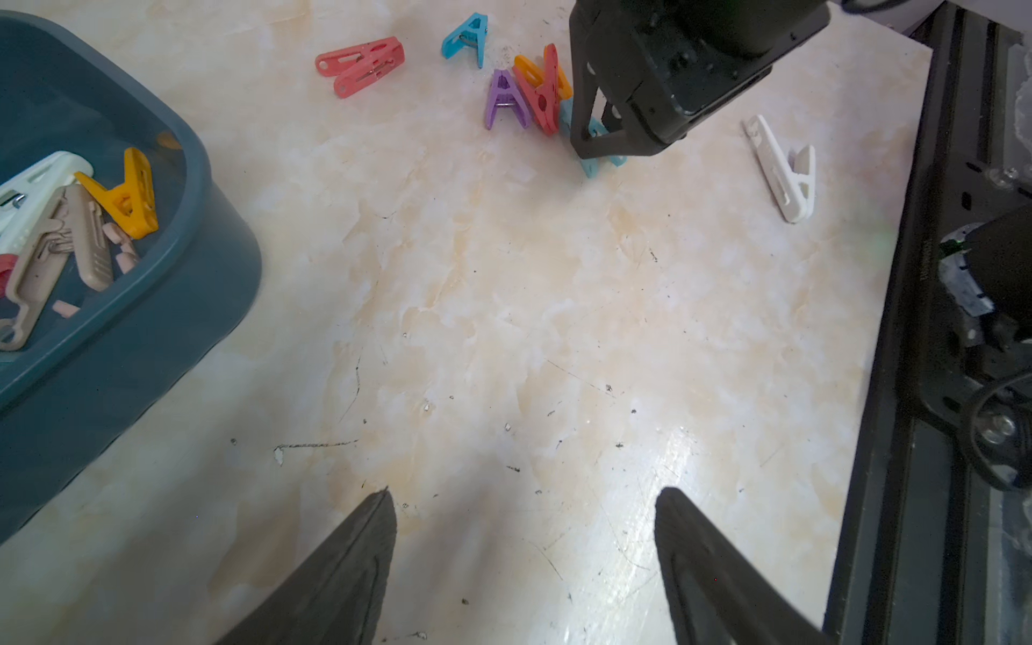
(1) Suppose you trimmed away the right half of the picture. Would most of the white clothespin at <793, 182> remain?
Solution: no
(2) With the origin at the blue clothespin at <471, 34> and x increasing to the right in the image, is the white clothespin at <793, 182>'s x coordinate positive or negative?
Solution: positive
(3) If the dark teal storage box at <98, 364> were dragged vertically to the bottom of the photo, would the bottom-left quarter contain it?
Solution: yes
